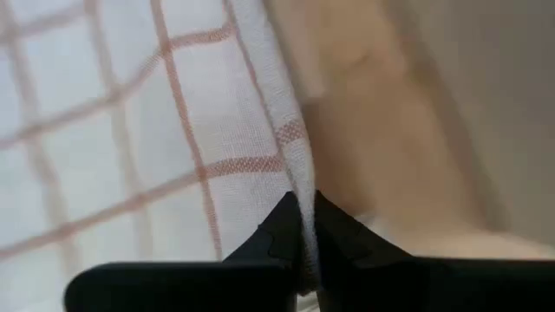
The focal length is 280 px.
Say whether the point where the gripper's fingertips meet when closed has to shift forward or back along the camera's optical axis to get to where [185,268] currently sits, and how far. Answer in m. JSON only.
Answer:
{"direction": "back", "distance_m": 0.075}

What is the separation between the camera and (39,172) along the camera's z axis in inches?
6.74

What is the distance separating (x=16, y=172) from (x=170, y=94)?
109 millimetres

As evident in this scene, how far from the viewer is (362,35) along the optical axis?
19.1 cm

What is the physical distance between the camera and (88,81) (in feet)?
0.573

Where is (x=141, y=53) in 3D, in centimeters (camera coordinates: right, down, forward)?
(-8.2, -6.3, 16.8)

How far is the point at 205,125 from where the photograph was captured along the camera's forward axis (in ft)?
0.517

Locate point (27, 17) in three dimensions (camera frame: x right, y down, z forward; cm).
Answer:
(-15.8, -8.8, 17.6)

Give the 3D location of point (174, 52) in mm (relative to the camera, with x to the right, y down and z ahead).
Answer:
(-60, -61, 162)

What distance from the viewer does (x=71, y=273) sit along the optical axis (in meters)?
0.166

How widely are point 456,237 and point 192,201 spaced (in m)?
0.171

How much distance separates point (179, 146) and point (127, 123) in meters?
0.038

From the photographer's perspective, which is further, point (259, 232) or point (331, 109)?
point (331, 109)

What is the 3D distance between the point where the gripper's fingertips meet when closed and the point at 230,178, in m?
0.057

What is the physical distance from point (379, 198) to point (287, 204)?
0.375ft

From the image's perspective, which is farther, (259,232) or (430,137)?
(430,137)

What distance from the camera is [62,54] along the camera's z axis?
0.176m

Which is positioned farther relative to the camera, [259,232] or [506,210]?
[506,210]

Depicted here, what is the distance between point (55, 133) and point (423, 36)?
0.250 metres

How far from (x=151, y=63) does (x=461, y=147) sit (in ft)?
0.669

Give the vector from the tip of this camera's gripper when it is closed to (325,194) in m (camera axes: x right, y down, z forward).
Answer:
(0.021, 0.006, 0.073)

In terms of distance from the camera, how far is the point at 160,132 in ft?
0.539

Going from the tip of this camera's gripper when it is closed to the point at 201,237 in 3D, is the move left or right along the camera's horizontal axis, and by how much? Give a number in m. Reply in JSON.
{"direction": "left", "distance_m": 0.053}

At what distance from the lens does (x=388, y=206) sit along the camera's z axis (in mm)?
184

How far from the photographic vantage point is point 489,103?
0.628ft
